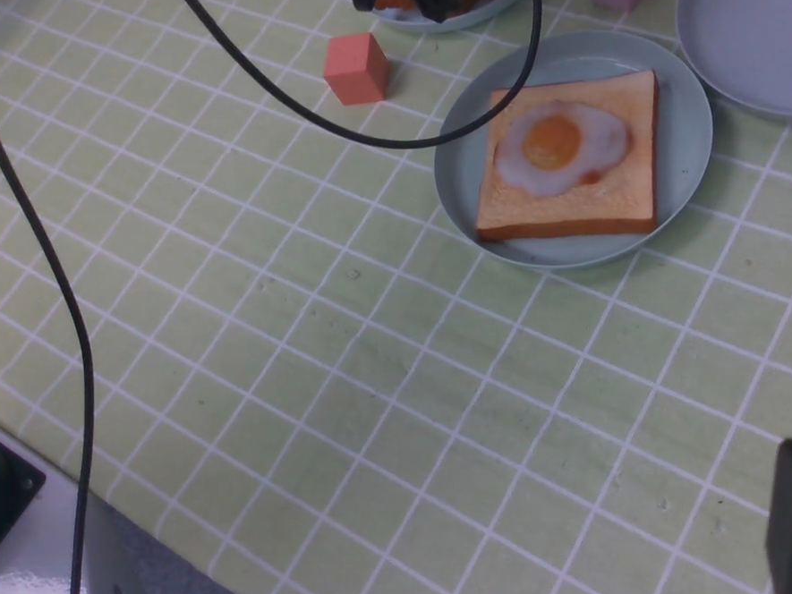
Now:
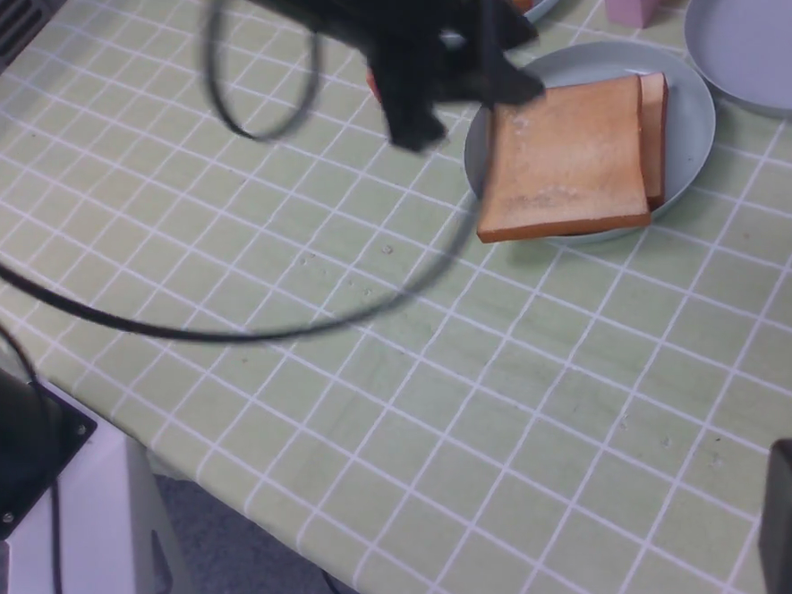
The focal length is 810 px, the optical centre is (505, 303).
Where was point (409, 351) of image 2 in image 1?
[380, 393]
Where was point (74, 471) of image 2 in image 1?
[23, 532]
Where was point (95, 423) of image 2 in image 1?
[43, 475]
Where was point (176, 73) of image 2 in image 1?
[116, 62]
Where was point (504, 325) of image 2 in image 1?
[483, 364]
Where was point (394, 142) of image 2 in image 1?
moved
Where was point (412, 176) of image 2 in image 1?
[378, 187]
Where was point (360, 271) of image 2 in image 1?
[324, 299]
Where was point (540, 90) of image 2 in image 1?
moved
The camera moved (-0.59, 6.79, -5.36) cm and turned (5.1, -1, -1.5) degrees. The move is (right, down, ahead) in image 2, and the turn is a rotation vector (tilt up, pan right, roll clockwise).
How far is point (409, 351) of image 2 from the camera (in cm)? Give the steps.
In image 1: (380, 393)
Lens distortion: small
Corrected for the turn = (380, 393) rotated by (-5.1, 1, 1.5) degrees = (390, 463)
Shift in y = 463 - 351 = 112 px
Pixels from centre = 463 - 303 = 160 px
Depth = (focal length * move down - pixels from centre * move ahead) / shift = (810 * 6.79 - 160 * (-5.36)) / 112 = (5499.9 - (-857.6)) / 112 = 6357.5 / 112 = 56.8 cm
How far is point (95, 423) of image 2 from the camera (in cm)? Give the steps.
In image 1: (43, 475)
Lens distortion: small
Corrected for the turn = (43, 475) rotated by (-5.1, 1, 1.5) degrees = (46, 538)
Shift in y = 538 - 423 = 115 px
Pixels from centre = 538 - 303 = 235 px
Depth = (focal length * move down - pixels from centre * move ahead) / shift = (810 * 6.79 - 235 * (-5.36)) / 115 = (5499.9 - (-1259.6)) / 115 = 6759.5 / 115 = 58.8 cm
